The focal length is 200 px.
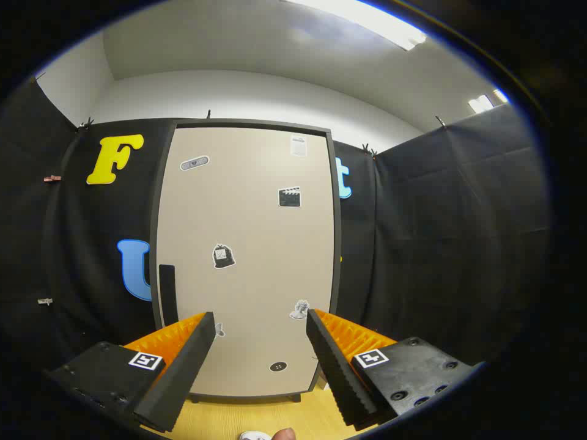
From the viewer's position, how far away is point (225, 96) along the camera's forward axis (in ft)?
3.010

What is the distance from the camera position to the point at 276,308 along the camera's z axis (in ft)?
0.966

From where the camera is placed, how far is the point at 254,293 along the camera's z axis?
289 millimetres

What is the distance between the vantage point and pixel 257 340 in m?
0.277

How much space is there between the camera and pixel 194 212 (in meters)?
0.282

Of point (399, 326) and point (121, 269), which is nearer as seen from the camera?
point (121, 269)

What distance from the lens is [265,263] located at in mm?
301

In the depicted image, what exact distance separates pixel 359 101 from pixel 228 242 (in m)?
1.898

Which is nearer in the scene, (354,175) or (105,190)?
(105,190)

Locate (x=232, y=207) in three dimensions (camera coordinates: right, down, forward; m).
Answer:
(-0.095, -0.023, 0.301)

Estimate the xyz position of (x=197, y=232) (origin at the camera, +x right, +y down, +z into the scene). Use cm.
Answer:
(-14.5, 2.1, 27.9)

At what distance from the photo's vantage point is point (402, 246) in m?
0.879

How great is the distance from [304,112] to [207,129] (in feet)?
3.504

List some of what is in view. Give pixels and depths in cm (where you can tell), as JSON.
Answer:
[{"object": "shoe cabinet door", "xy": [247, 256], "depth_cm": 29.5}, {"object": "wooden floor", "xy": [232, 418]}]

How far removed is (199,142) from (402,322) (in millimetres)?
1104

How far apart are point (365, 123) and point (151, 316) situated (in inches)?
77.77

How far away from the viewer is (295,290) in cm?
30.7

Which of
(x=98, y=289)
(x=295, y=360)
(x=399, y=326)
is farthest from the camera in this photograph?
(x=399, y=326)
